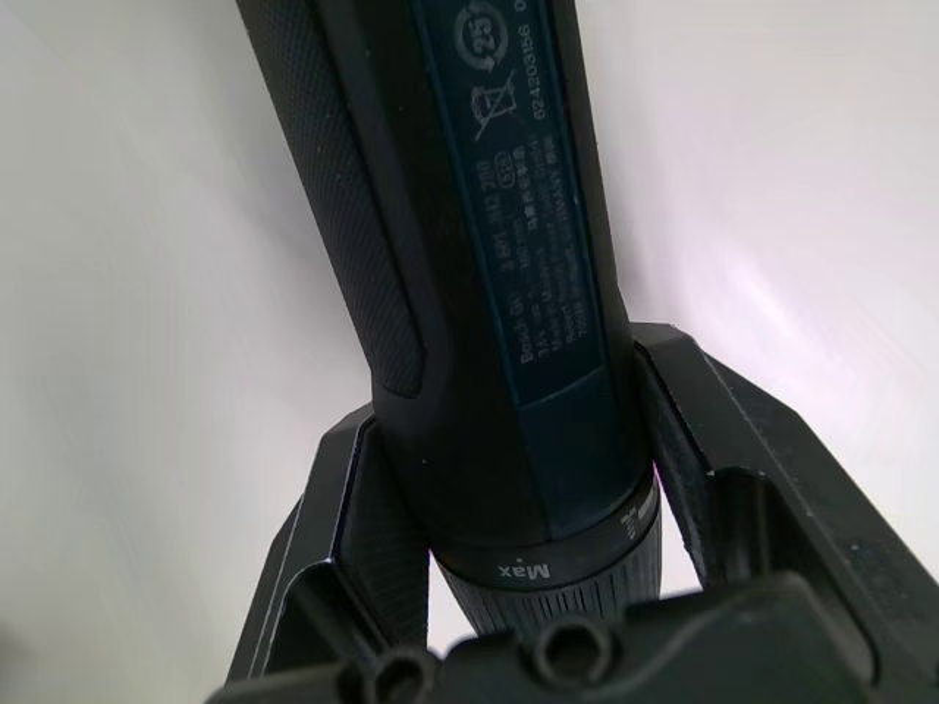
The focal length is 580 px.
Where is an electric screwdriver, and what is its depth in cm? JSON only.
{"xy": [435, 116], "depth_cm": 5.6}
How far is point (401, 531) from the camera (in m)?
0.077
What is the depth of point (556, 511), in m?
0.073
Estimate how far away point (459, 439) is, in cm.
6.9
